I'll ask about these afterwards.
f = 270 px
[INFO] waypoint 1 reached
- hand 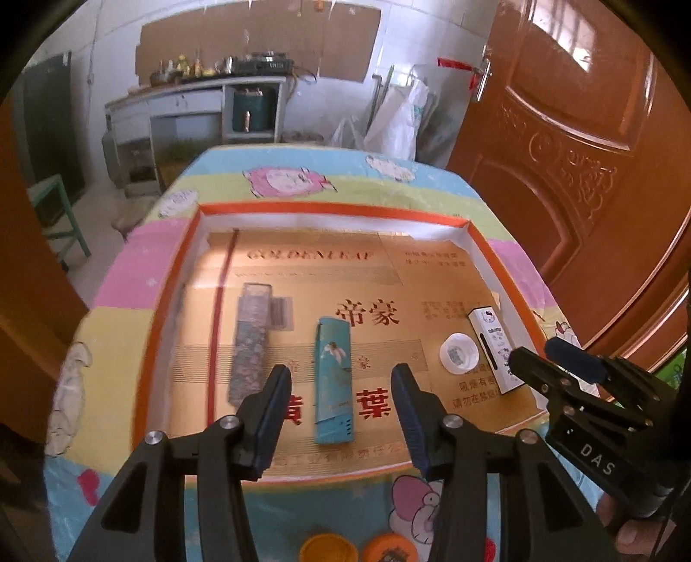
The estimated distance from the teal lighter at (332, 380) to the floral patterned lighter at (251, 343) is 5.3 cm.
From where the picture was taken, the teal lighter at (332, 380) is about 15.2 cm away.
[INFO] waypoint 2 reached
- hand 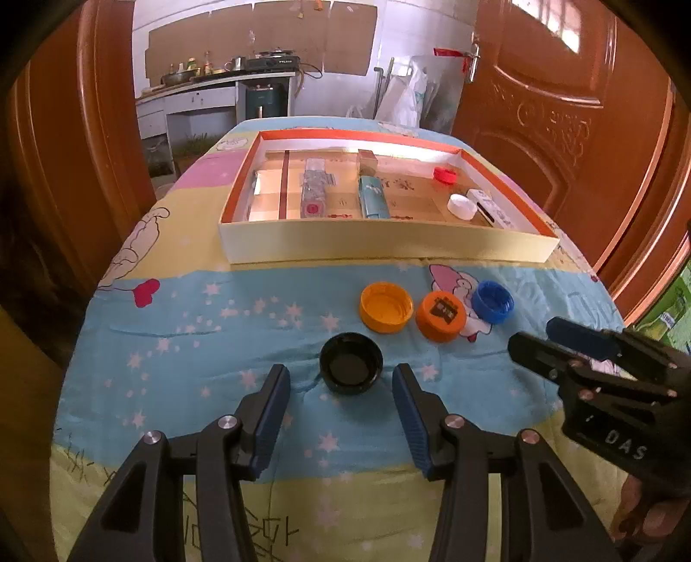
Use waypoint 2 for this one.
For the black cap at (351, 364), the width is 3.0 cm.
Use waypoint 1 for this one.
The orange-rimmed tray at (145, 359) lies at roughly 12.0 cm from the camera.
